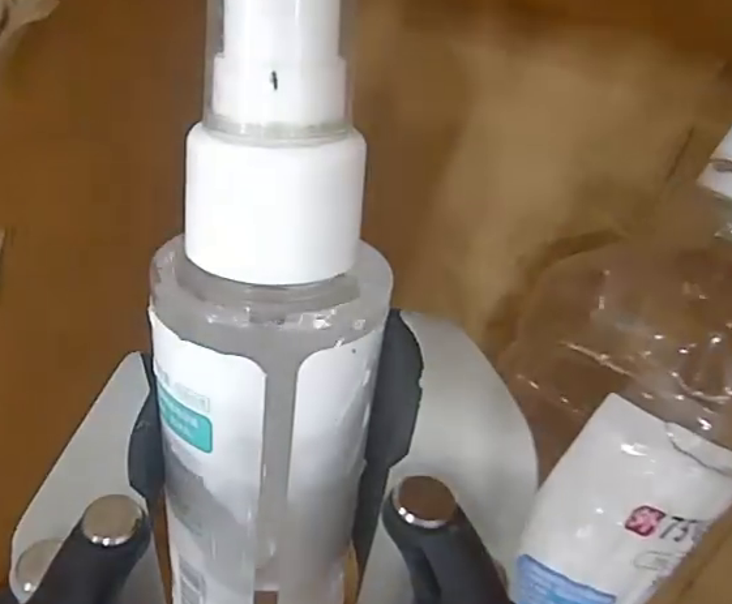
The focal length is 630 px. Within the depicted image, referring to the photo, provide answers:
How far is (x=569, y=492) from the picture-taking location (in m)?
0.14

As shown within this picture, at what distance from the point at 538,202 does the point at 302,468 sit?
0.14 metres

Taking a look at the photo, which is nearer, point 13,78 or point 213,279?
point 213,279

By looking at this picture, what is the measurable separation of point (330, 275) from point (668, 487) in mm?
95

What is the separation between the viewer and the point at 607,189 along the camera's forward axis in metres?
0.20

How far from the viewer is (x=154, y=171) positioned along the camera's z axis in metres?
0.18

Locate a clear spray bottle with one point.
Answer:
(260, 355)

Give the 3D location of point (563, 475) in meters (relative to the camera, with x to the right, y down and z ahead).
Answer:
(0.044, 0.039, 0.145)

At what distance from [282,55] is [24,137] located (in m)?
0.09

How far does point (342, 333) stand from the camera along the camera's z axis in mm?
92

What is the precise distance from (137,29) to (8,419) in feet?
0.36

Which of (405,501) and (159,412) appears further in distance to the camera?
(159,412)

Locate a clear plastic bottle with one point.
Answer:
(673, 381)

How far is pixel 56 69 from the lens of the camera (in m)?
0.14

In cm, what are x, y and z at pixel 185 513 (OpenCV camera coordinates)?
(-3.2, 3.7, 10.5)

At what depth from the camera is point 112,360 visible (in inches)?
7.47

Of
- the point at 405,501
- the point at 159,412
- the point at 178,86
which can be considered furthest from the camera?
the point at 178,86

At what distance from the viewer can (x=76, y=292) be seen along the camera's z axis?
0.17 metres

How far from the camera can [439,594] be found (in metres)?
0.07
